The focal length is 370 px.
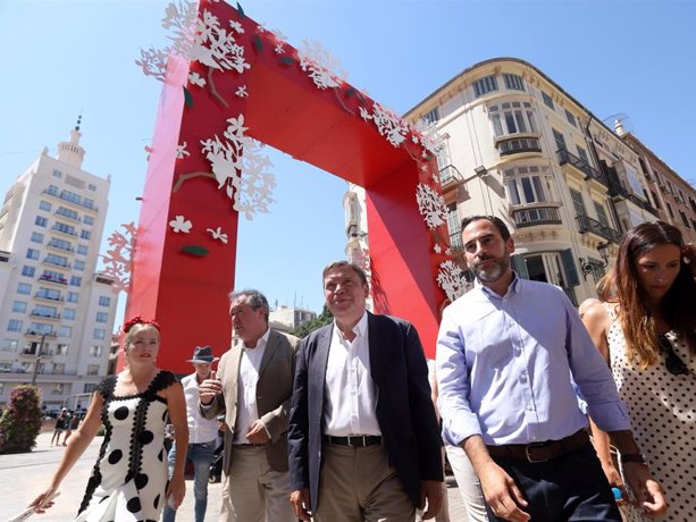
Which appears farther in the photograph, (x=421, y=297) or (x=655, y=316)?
(x=421, y=297)

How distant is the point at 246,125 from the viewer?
751cm

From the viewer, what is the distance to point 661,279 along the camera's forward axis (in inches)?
67.6

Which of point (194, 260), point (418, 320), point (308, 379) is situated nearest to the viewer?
point (308, 379)

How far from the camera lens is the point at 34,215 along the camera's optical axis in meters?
47.0

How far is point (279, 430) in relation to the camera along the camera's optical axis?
2.48m

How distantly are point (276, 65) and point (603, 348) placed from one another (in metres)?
6.91

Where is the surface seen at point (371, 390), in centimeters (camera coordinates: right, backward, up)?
(13, -202, -71)

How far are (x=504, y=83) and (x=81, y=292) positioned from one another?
54209mm

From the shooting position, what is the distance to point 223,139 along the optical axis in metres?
5.64

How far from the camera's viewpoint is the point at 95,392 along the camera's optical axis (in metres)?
2.59

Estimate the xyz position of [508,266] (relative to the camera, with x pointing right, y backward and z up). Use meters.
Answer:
(0.82, -1.85, -0.03)

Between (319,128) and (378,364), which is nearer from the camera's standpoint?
(378,364)

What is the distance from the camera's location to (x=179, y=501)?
8.44 feet

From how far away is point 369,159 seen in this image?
365 inches

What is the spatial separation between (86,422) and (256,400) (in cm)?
113

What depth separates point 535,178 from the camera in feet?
50.3

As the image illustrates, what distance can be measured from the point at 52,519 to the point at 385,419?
4372mm

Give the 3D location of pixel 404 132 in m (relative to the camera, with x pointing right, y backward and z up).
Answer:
(1.43, -9.17, 3.22)

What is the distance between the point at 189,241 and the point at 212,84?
2587 mm

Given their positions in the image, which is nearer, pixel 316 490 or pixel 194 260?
pixel 316 490

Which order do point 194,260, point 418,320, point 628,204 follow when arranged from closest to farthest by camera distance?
point 194,260
point 418,320
point 628,204

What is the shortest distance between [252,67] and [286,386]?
19.3 ft
